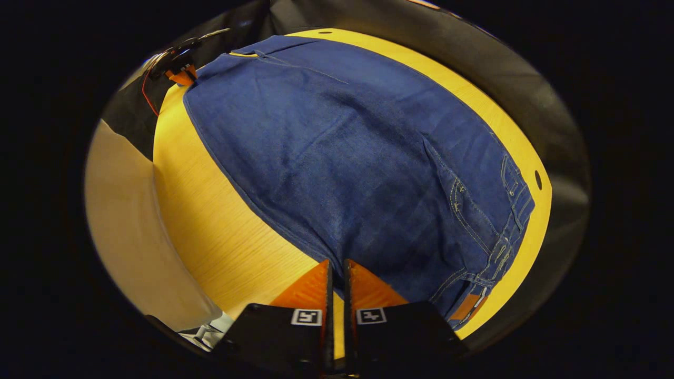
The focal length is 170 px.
Q: distance between point (317, 258) and point (462, 227) in centimetres? Return JSON.
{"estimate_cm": 15.3}
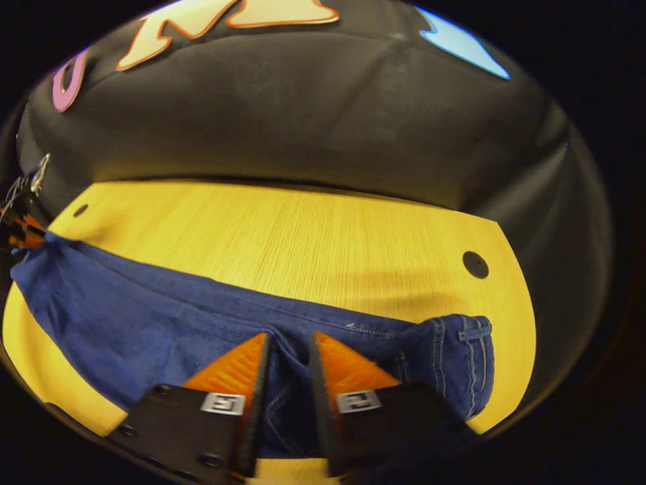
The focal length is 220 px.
Q: distance between point (149, 174) and point (435, 143) in centimetres? Return JSON.
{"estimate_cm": 52.2}
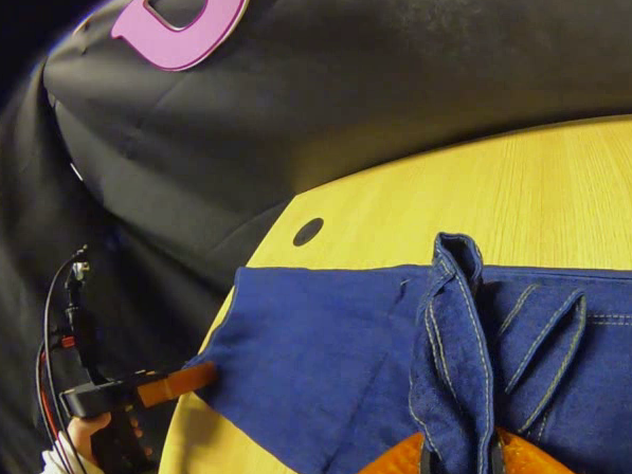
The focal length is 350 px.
Q: distance between point (400, 93) and point (610, 61) in centimetres? Return JSON.
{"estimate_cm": 25.6}
